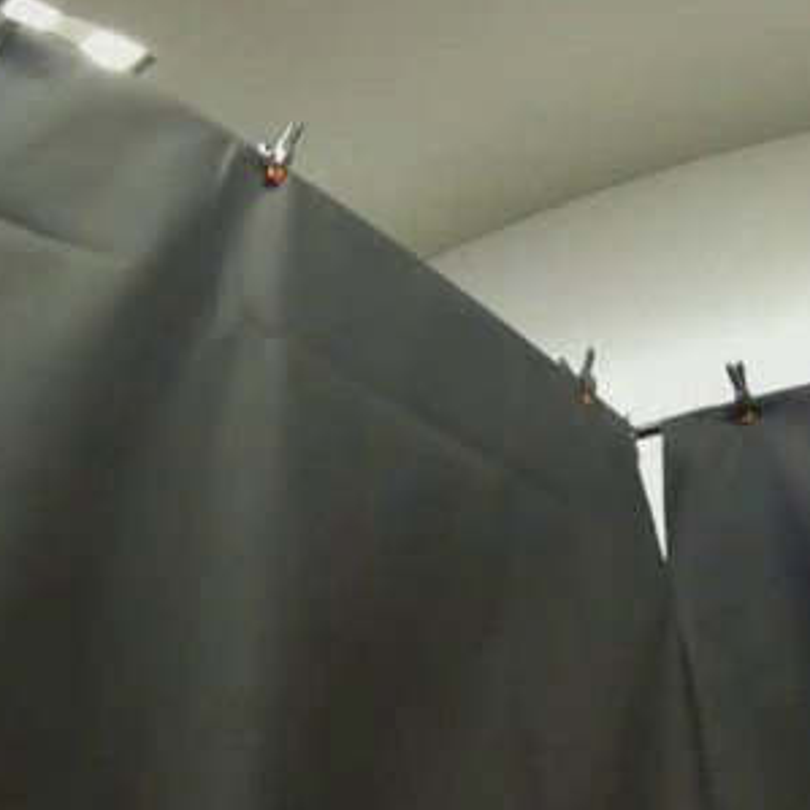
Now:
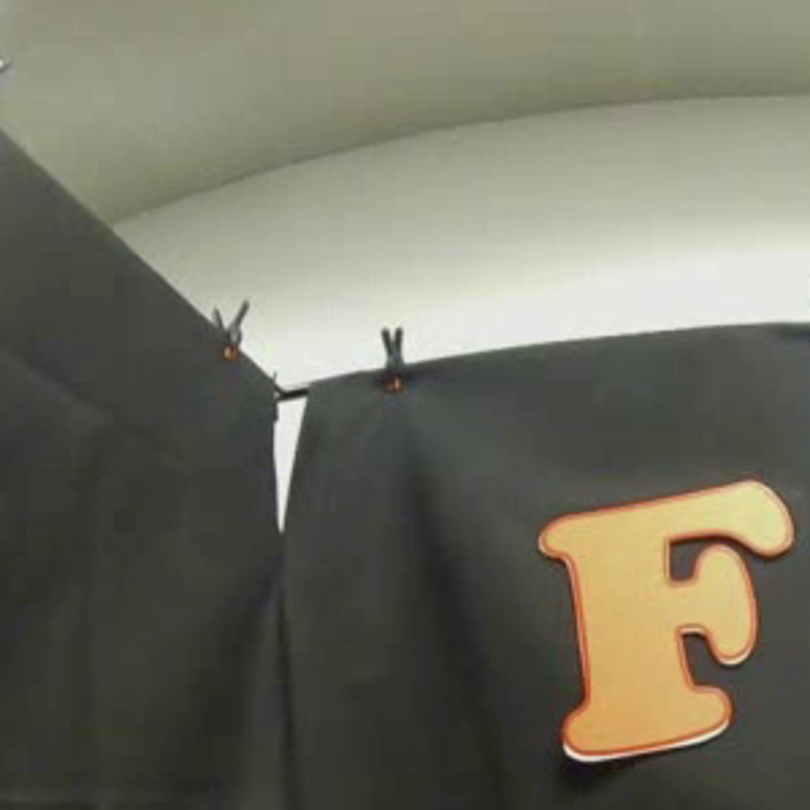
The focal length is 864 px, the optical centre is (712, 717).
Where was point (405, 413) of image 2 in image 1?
[763, 443]
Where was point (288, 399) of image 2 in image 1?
[644, 437]
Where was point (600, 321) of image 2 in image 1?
out of view
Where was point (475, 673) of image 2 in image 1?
out of view
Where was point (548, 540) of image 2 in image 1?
out of view
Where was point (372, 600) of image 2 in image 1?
[766, 623]
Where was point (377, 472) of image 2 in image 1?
[750, 502]
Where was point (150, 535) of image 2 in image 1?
[559, 576]
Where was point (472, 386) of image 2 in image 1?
out of view
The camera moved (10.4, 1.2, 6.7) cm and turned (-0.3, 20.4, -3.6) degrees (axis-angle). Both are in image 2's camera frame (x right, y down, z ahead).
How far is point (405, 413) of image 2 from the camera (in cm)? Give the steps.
Same point in image 1: (763, 443)
Lens distortion: too large to triangulate
Depth ~ 104.2 cm
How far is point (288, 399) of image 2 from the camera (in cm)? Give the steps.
Same point in image 1: (644, 437)
Lens distortion: too large to triangulate
Depth ~ 102.5 cm
